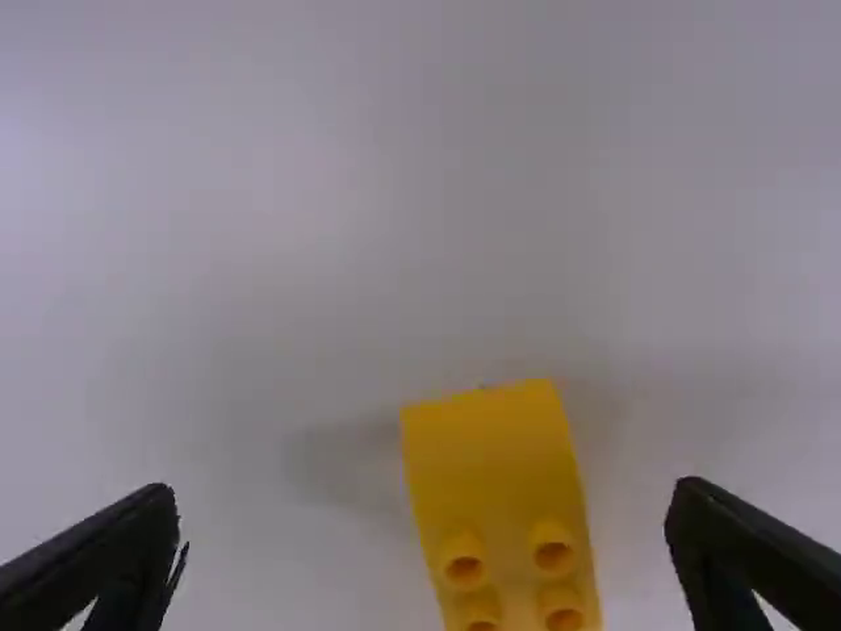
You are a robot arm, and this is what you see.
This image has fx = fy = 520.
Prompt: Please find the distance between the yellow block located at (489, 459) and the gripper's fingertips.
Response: 1.7 cm

